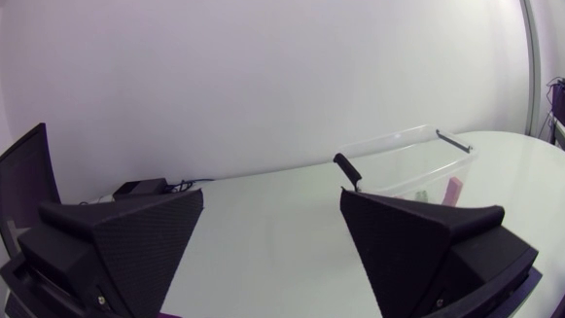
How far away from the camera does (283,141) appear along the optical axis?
76.8cm

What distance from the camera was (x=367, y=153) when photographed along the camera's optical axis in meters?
0.47

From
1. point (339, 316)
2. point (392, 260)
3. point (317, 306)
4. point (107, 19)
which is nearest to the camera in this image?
point (392, 260)

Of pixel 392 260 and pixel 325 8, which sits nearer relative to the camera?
pixel 392 260

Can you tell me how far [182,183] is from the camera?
803mm

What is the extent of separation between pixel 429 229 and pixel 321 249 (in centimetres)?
43.3

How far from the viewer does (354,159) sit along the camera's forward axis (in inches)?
18.39

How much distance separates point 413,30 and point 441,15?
0.571 ft

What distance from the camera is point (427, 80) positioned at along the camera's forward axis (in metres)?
0.66

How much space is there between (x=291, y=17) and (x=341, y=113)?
0.36m

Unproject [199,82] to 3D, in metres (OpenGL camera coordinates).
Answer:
(-0.279, 0.257, -0.675)

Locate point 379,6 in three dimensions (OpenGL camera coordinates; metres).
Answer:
(0.338, 0.500, -0.557)

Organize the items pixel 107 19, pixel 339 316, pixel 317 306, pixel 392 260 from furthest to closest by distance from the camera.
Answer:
pixel 107 19 → pixel 317 306 → pixel 339 316 → pixel 392 260

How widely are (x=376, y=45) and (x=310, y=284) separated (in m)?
0.71

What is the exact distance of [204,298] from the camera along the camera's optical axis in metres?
0.36

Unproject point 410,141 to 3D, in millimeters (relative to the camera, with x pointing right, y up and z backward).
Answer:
(312, 36, -470)

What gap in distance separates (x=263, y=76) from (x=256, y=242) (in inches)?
19.55

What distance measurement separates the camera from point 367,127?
0.75 metres

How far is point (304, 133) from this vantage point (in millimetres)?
755

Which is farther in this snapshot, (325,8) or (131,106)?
(131,106)

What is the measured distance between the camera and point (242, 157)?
0.80m

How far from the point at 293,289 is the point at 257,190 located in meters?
0.39
